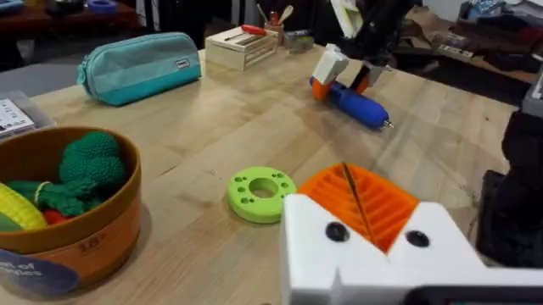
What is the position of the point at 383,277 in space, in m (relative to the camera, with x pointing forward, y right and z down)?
(0.069, 0.025, 0.027)

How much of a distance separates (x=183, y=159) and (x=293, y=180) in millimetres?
160

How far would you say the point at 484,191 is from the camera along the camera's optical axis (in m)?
0.454

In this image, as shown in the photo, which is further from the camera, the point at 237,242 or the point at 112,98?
the point at 112,98

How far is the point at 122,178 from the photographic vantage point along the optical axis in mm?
302

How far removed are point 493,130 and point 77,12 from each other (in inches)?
59.46

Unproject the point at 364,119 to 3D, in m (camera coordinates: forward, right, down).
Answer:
(0.566, 0.175, -0.067)

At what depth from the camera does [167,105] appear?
0.552 metres

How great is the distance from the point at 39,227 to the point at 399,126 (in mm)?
565

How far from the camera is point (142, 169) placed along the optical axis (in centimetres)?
41.6

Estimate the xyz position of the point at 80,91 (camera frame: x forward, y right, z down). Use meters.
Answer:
(0.555, -0.340, -0.115)

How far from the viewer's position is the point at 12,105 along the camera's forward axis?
461mm

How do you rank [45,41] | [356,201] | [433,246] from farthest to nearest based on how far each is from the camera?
1. [45,41]
2. [356,201]
3. [433,246]

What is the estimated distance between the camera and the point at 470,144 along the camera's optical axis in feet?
1.872

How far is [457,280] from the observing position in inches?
2.73

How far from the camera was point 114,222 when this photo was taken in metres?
0.259

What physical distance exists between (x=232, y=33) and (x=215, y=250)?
0.575 meters

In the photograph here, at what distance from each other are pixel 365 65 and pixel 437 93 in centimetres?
29.3

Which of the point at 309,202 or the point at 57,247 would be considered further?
the point at 57,247

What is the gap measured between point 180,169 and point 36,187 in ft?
0.557

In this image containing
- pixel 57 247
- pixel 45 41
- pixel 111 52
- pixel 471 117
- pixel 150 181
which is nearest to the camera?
pixel 57 247

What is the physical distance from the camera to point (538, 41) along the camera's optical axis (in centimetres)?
135.8

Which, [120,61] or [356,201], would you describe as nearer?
[356,201]
